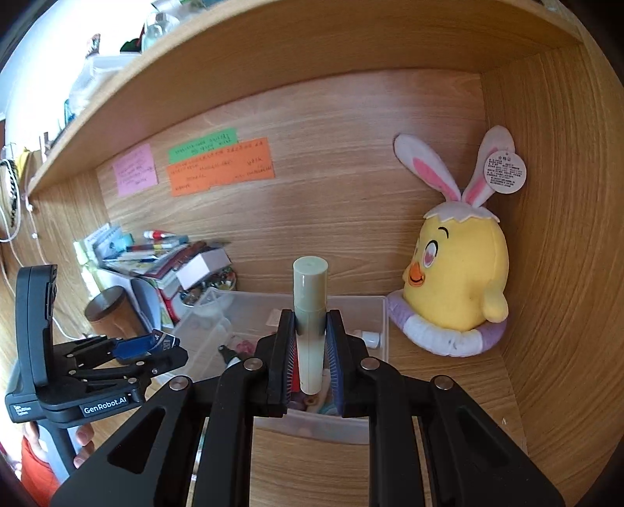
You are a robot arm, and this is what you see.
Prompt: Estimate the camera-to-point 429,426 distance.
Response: around 5.2 centimetres

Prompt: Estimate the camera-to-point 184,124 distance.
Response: around 31.7 centimetres

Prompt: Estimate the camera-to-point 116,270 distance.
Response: around 32.4 centimetres

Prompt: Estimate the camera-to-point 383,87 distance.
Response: around 24.6 centimetres

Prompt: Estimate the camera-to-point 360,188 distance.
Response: around 32.6 centimetres

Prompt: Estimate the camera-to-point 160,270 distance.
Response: around 35.2 centimetres

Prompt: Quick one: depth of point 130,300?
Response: around 32.2 centimetres

